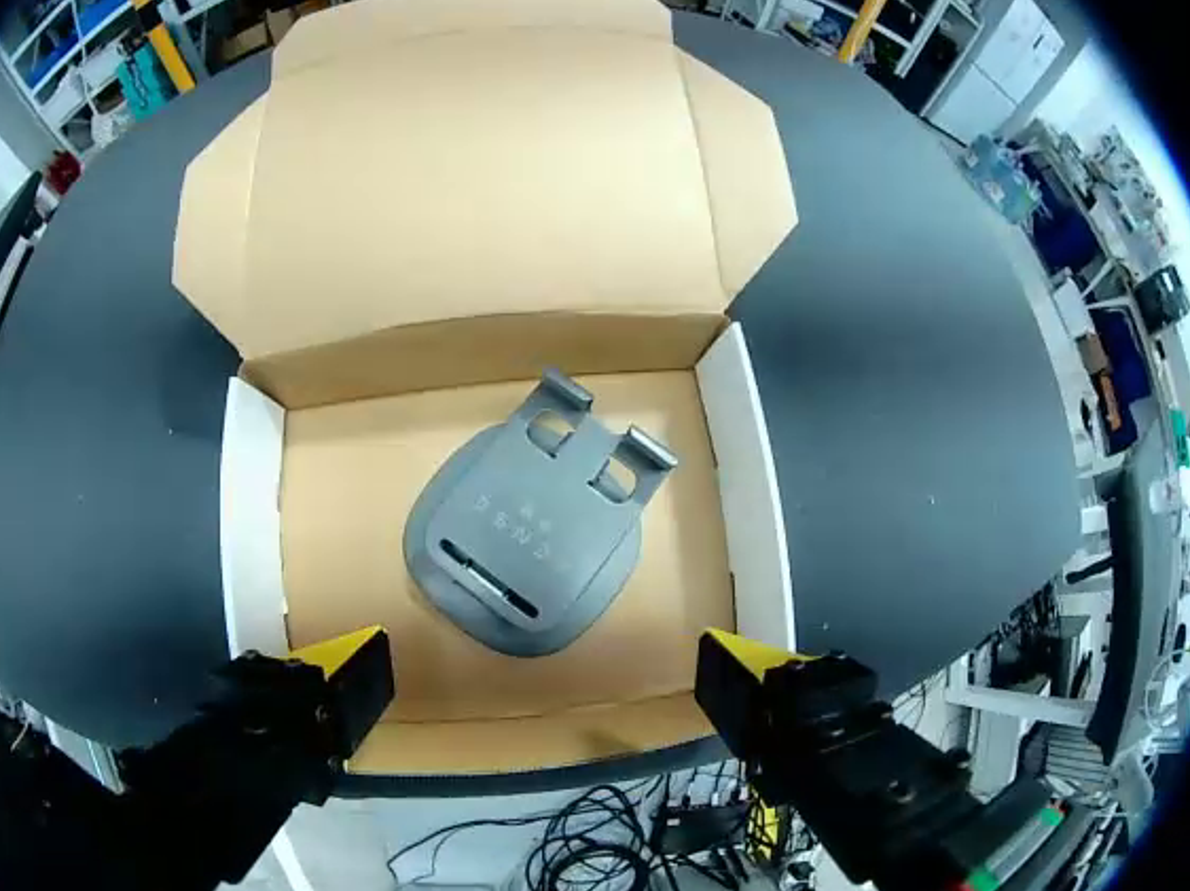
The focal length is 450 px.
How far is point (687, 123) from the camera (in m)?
0.128
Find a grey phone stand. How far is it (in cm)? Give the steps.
Pixel: (526, 538)
Opposite edges: (458, 628), (603, 427)
Apparent span = sqrt((603 - 458)**2 + (628 - 427)**2) = 248 px
Actual span ~ 8.9 cm
Distance from the camera = focal length * actual span / apparent span = 450 * 8.9 / 248 = 16.1 cm
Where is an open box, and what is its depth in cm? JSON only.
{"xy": [250, 511], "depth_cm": 14.7}
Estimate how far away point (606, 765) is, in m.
0.153
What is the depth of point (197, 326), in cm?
18.6
